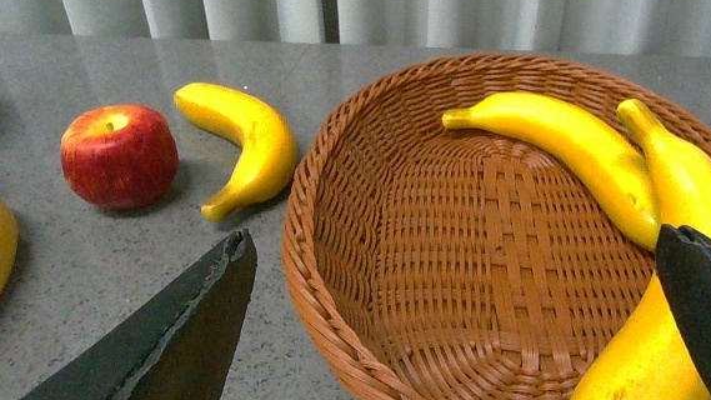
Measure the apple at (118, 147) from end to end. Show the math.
Physical span ≈ 7.2 cm
Opposite edges: (113, 105), (126, 208)
Span in pixels = √((126 − 113)² + (208 − 105)²) = 104 px
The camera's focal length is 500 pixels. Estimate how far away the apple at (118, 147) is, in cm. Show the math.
Distance = focal length × physical span / span in pixels = 500 × 7.2 / 104 = 34.6 cm
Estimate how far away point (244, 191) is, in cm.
33.4
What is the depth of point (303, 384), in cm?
23.8
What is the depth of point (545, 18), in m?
0.62
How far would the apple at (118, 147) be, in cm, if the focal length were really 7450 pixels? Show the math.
Distance = focal length × physical span / span in pixels = 7450 × 7.2 / 104 = 515.8 cm
